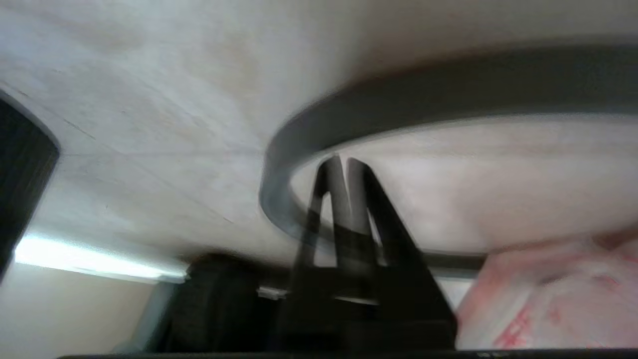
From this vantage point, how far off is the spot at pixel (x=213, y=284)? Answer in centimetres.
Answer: 43.7cm
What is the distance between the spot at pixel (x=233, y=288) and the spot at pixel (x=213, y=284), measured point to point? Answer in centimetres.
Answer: 3.9cm
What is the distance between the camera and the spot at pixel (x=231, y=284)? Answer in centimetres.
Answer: 46.3cm
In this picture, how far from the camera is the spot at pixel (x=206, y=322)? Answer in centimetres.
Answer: 41.9cm
